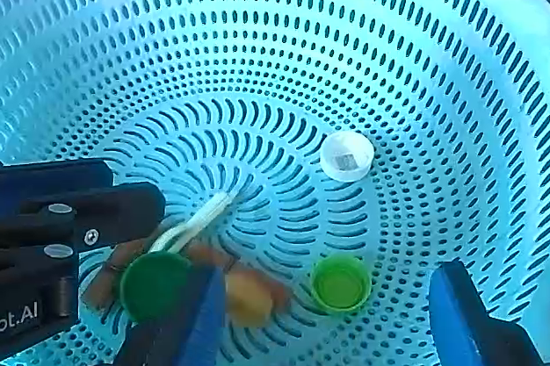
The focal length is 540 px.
Q: Across, is the light green cap near (341, 283) bigger than 1.7 centimetres? Return JSON.
A: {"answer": true}
Q: Across, is the white cap near (347, 156) bigger than 1 centimetre? Return JSON.
A: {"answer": true}
Q: How long would a straight line from the yellow cap near (250, 297) to the big light-blue perforated basket near (503, 33) be, in cm? Return JSON.
A: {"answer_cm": 17.3}
Q: what depth is the light green cap near (341, 283) at
In cm, please. Return JSON.
A: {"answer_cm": 25.4}
Q: How far is it from the dark green cap near (154, 285) over to the white cap near (347, 156), in cm? Return JSON.
A: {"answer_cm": 12.3}
Q: What depth does the camera see the white cap near (347, 156) at, in cm? Return JSON.
A: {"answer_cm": 29.4}
